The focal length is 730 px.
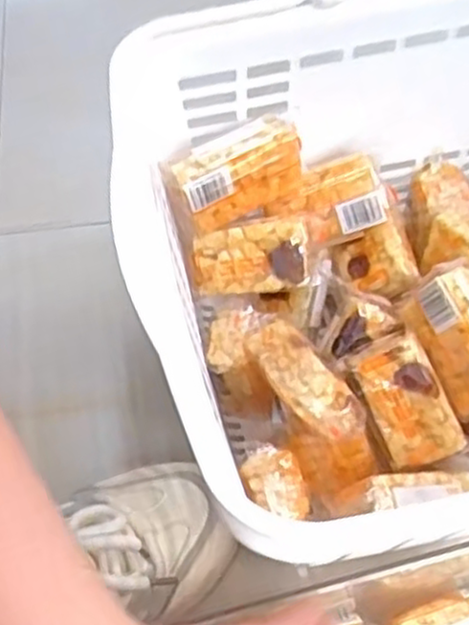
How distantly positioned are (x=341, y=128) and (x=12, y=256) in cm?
29.8

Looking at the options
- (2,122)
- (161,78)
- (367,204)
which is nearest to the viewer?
(161,78)

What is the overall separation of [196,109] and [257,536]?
0.285 metres

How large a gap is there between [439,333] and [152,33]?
9.54 inches

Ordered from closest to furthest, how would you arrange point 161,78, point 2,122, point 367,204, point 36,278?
1. point 161,78
2. point 367,204
3. point 36,278
4. point 2,122

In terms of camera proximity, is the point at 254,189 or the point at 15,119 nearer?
the point at 254,189

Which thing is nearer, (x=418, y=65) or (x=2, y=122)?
(x=418, y=65)

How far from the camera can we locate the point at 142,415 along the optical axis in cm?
55.4

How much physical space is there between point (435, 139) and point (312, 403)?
23.2 cm

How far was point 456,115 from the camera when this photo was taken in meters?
0.523

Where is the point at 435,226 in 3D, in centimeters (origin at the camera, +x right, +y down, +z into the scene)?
(13.6, -5.8, 51.5)

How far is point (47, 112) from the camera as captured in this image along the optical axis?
736mm

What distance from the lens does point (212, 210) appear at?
1.543 ft

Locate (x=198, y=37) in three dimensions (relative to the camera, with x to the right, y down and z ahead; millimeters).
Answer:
(-21, -159, 427)

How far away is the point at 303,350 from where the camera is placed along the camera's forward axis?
0.439 m

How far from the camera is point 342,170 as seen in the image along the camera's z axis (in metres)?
0.496

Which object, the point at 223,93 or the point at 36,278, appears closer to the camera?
the point at 223,93

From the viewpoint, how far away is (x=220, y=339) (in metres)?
0.485

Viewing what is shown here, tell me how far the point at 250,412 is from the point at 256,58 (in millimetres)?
237

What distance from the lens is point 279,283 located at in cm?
49.0

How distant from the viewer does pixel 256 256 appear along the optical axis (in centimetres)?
48.6

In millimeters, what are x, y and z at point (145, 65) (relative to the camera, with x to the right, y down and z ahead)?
(-52, -144, 427)

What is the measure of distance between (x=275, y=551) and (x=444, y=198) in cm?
32.6
